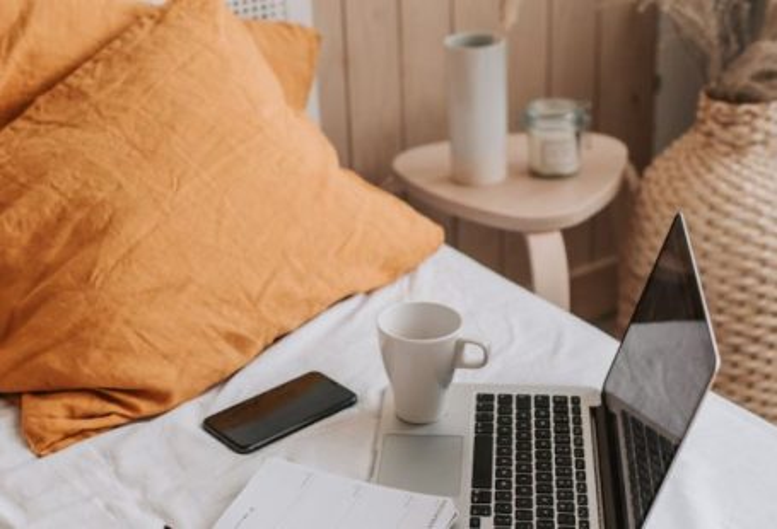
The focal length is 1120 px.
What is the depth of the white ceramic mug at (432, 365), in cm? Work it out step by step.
Opposite edges: (429, 301), (429, 424)
True span across the line of sight ~ 12.7 cm
Span in the image = 424 - 301 = 123 px
Distance from the camera = focal length * true span / span in the image = 1120 * 12.7 / 123 = 115.6 cm
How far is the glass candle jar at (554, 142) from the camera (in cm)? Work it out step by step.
Opposite edges: (558, 97), (558, 177)
True span across the line of sight ~ 13.1 cm
Span in the image = 177 - 97 = 80 px
Distance from the camera = focal length * true span / span in the image = 1120 * 13.1 / 80 = 183.4 cm
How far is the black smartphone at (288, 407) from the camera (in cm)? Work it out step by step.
Opposite edges: (217, 440), (342, 384)
True span across the line of sight ~ 14.7 cm
Span in the image = sqrt((342 - 217)**2 + (440 - 384)**2) = 137 px
Distance from the camera = focal length * true span / span in the image = 1120 * 14.7 / 137 = 120.2 cm
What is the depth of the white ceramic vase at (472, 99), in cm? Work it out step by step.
Opposite edges: (474, 32), (477, 185)
True span across the line of sight ~ 24.5 cm
Span in the image = sqrt((477 - 474)**2 + (185 - 32)**2) = 153 px
Distance from the camera = focal length * true span / span in the image = 1120 * 24.5 / 153 = 179.3 cm
